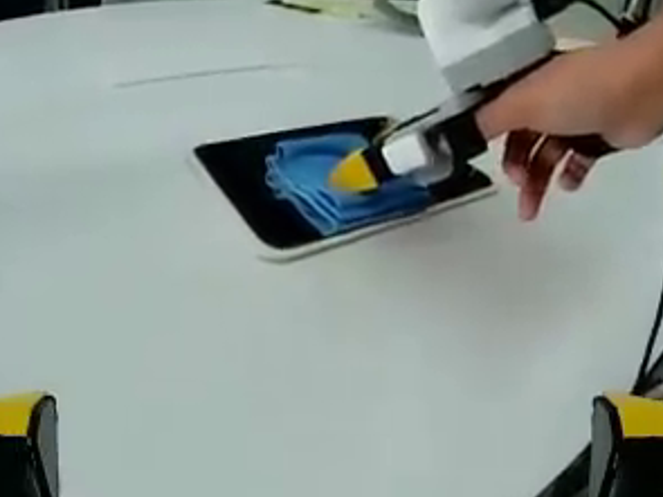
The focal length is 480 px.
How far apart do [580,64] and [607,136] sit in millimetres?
43

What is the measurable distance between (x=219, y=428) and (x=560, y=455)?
0.570ft

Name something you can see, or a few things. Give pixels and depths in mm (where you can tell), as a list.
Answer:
- white table (59, 230): 304 mm
- mirror (250, 187)
- cloth (318, 178): 368 mm

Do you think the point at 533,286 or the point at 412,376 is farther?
the point at 533,286

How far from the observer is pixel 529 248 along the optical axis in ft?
1.172

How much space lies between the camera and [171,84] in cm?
54.4

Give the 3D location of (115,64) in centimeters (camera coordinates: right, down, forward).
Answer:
(-31.2, -26.0, 59.9)

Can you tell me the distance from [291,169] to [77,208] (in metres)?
0.173

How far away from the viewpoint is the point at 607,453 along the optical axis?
0.269 ft

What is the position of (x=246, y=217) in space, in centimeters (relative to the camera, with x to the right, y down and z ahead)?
(-6.1, -2.2, 33.6)

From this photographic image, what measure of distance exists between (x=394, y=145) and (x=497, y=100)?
7.4 cm

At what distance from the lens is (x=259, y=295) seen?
286mm

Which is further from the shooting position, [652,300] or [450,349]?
[652,300]

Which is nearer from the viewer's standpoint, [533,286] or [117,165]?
[533,286]

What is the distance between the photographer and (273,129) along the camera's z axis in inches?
18.51

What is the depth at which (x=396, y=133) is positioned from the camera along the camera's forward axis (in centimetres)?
31.2

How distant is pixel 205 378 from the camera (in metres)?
0.233

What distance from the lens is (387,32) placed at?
0.908m
